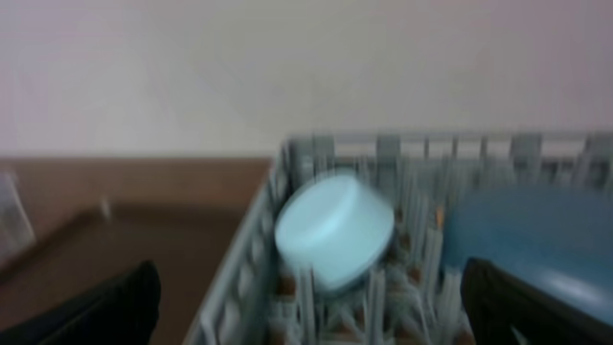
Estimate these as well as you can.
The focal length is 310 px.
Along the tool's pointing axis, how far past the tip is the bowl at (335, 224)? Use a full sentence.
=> Looking down the gripper's axis, the fingertips are behind the bowl at (335, 224) by 0.138 m.
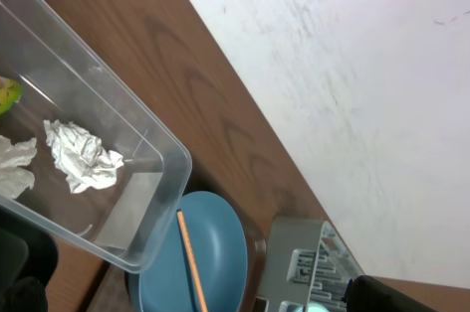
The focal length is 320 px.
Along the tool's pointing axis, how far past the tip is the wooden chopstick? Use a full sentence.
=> Looking down the gripper's axis, the fingertips are behind the wooden chopstick by 0.262 m.
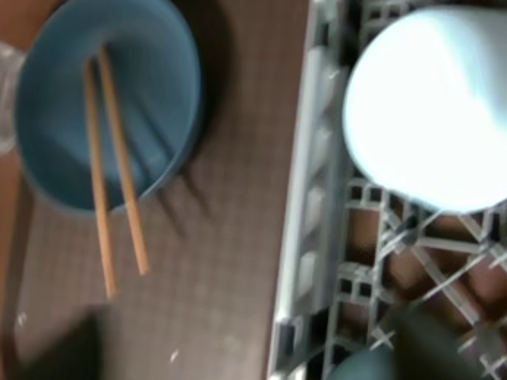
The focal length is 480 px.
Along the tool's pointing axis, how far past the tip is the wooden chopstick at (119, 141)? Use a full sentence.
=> Looking down the gripper's axis, the fingertips are behind the wooden chopstick at (119, 141) by 0.305 m.
